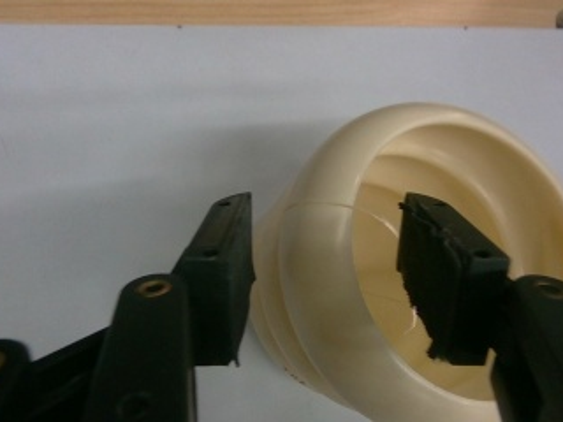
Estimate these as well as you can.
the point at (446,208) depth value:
10 cm.
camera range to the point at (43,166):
18 cm.
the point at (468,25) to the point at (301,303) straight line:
28 cm.
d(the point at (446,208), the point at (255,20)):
19 cm.
